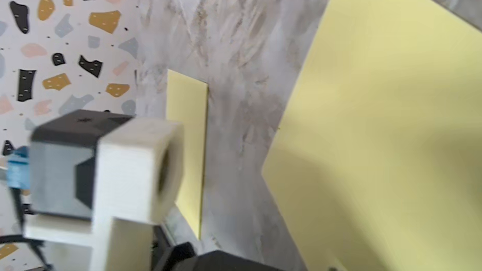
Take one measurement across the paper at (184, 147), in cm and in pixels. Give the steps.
True span ≈ 14.3 cm
Edges: (183, 217), (187, 77)
Span in pixels = √((187 - 183)² + (217 - 77)²) = 140 px
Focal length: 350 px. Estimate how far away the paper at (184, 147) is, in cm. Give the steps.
Depth = focal length · true span / span in pixels = 350 · 14.3 / 140 = 35.8 cm
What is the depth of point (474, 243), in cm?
11.5
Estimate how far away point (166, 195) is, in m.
0.133
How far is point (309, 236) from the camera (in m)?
0.191
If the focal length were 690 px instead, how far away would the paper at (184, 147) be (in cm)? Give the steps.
Depth = focal length · true span / span in pixels = 690 · 14.3 / 140 = 70.5 cm
